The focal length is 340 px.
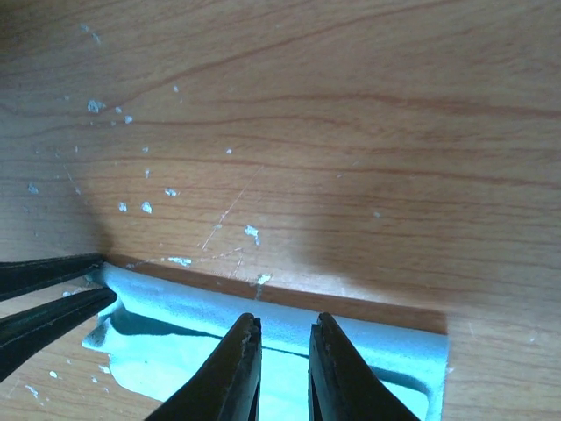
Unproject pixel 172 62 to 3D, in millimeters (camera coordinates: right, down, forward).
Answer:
(-37, -50, 116)

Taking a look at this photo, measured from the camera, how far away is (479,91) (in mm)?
87

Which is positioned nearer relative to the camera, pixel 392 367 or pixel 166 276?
pixel 392 367

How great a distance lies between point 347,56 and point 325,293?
74mm

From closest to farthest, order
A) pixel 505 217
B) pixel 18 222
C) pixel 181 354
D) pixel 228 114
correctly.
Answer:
1. pixel 505 217
2. pixel 228 114
3. pixel 181 354
4. pixel 18 222

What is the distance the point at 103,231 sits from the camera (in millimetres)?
145

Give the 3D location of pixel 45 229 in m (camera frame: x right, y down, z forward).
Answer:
(-0.109, 0.010, 0.158)

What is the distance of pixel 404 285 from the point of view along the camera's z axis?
0.105m

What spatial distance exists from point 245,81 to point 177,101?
0.088ft

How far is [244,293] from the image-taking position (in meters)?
0.127

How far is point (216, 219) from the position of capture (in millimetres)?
124

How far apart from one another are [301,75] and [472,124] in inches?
1.93

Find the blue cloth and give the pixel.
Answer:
(176, 307)

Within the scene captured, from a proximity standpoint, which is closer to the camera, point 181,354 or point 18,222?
point 181,354

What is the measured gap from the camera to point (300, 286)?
118 millimetres

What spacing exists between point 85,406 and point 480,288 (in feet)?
0.649

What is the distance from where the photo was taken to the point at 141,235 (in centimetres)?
13.8

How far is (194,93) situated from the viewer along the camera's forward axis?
0.116 m
